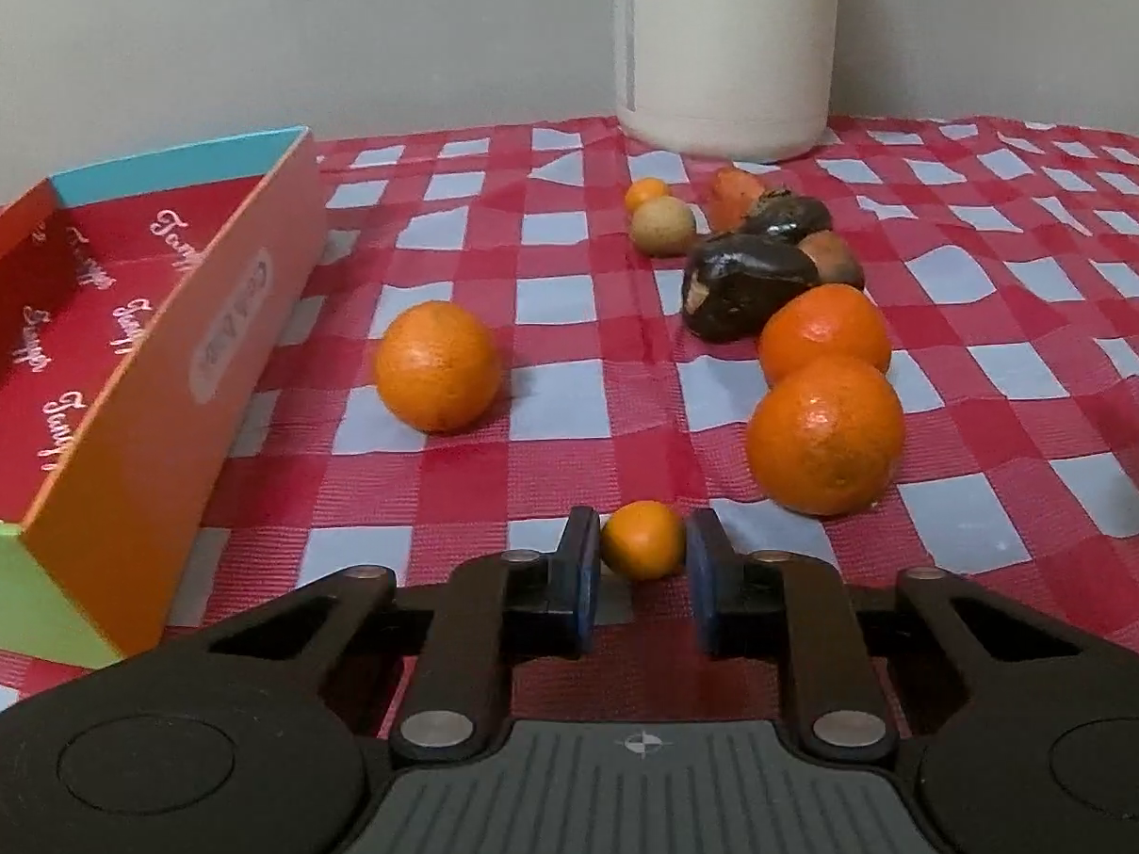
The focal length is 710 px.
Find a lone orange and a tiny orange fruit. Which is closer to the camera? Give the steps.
Lone orange: pixel (437, 365), depth ≈ 19.4 cm
Tiny orange fruit: pixel (642, 539), depth ≈ 16.2 cm
Depths: 16.2 < 19.4
Closer to the camera: tiny orange fruit
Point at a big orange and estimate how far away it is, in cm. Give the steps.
Position in the image: (825, 434)
Edge pixels: (790, 510), (865, 360)
Size in pixels = √((865 − 790)² + (510 − 360)²) = 168 px
Actual size ≈ 4.2 cm
Depth = focal length × actual size / size in pixels = 710 × 4.2 / 168 = 17.8 cm
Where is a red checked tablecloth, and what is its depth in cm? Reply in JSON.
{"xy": [1021, 459], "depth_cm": 19.9}
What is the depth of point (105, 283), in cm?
28.2
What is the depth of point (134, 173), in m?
0.277
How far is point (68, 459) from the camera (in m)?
0.113
